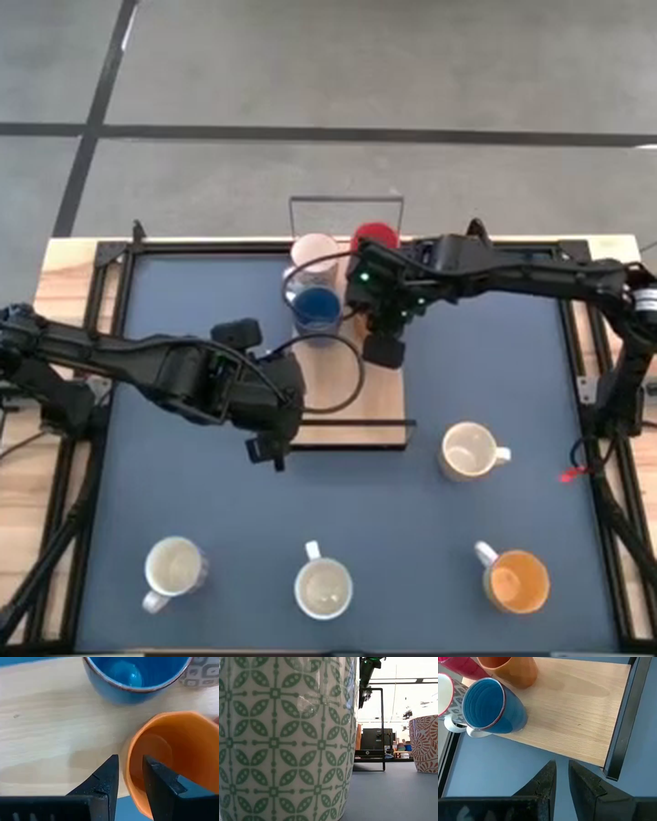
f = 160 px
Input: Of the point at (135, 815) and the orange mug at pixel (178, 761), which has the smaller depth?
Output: The orange mug at pixel (178, 761)
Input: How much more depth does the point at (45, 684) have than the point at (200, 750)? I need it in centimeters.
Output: Roughly 6.0cm
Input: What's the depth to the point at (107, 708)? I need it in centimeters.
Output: Roughly 21.3cm
